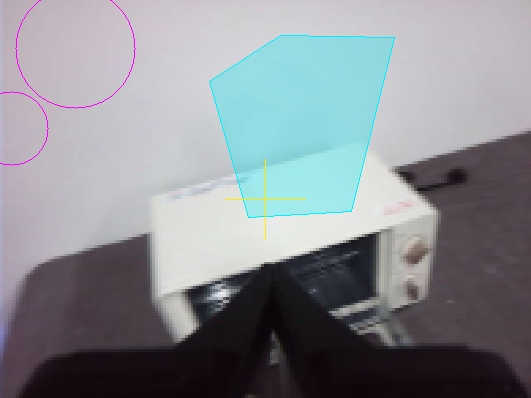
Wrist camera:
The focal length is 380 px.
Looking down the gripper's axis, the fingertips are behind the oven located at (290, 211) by 37.3 cm.
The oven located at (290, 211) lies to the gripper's right.
